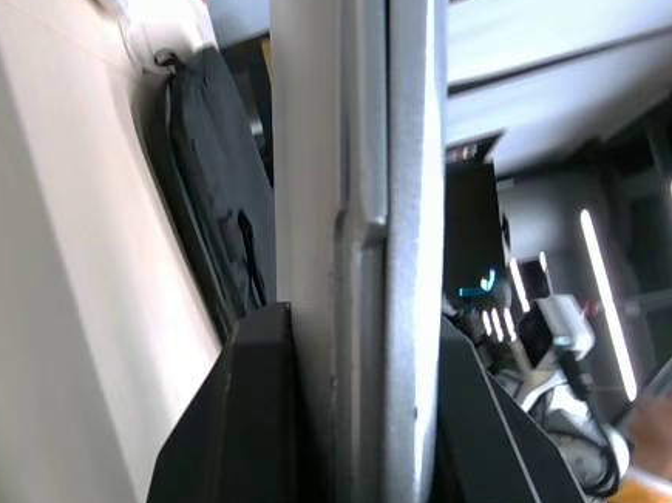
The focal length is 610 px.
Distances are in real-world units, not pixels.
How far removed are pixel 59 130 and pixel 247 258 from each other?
9.01 inches

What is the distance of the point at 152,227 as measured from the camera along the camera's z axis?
1.302ft

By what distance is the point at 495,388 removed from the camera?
0.253 ft

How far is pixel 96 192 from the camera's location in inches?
12.93

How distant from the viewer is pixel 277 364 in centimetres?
7.2

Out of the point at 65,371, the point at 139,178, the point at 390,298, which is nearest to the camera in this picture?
the point at 390,298

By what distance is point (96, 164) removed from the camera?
0.341 m

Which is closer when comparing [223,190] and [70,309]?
[70,309]

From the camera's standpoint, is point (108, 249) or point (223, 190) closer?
point (108, 249)

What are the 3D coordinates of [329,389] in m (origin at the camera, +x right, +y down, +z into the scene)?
(-0.001, 0.014, 0.061)

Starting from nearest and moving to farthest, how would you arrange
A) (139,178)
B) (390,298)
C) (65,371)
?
1. (390,298)
2. (65,371)
3. (139,178)

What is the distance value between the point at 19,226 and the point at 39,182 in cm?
3.3

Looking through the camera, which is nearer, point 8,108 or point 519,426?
point 519,426

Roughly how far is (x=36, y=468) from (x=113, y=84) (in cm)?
28.1

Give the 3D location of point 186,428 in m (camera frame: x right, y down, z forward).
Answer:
(-0.017, 0.020, 0.067)

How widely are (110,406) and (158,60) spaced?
0.327 meters

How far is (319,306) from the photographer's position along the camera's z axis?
0.215 ft

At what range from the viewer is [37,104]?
291 millimetres

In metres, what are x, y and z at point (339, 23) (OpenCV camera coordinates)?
(0.000, -0.022, 0.060)

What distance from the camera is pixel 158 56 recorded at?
1.625 feet

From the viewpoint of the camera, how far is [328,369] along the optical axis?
0.203 ft

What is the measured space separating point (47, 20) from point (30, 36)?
0.102 ft
